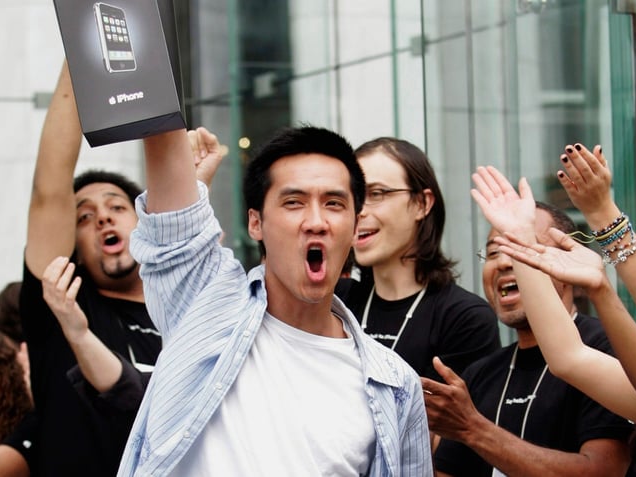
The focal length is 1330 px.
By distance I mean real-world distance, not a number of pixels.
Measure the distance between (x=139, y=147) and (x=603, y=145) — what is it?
210 inches

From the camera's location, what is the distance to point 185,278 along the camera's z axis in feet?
9.56

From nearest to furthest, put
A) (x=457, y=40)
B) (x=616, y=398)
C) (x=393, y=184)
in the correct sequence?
(x=616, y=398) → (x=393, y=184) → (x=457, y=40)

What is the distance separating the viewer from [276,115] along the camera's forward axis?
308 inches

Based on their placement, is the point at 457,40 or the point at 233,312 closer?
the point at 233,312

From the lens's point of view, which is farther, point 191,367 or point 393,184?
point 393,184

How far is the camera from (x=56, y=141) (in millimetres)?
4132

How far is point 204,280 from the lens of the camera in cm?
292

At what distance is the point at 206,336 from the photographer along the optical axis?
281 cm

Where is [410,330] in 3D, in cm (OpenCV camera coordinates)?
(27, 27, 391)

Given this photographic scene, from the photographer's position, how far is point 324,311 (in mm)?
2949

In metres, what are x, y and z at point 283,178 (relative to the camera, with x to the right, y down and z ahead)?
(-0.08, -0.13, 2.95)

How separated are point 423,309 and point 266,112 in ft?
13.4

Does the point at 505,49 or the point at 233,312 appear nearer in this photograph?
the point at 233,312

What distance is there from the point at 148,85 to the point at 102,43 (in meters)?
0.13

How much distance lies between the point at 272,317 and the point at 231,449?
33 cm

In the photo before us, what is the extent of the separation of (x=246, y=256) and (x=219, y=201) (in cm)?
37

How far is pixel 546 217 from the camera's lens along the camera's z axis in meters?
3.73

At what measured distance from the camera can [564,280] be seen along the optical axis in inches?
112

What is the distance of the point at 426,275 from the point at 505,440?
0.87 meters

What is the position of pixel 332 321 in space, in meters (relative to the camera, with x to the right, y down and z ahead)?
(0.03, 0.19, 3.00)

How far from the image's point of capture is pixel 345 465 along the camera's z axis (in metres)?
2.78

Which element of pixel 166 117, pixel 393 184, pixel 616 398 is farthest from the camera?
pixel 393 184
